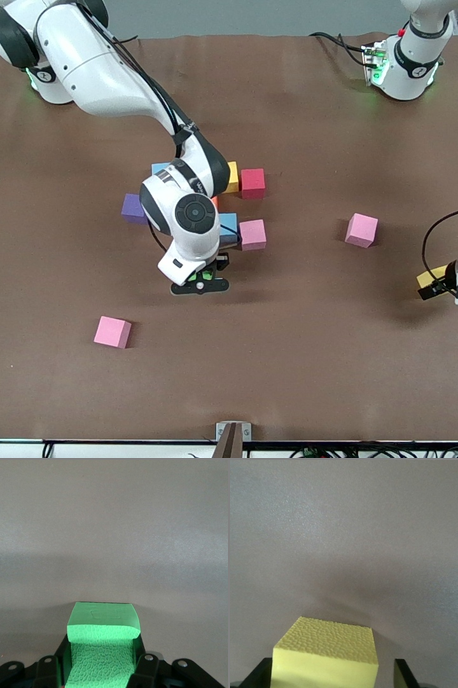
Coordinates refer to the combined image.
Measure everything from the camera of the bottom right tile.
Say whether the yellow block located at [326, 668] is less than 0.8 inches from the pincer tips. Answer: no
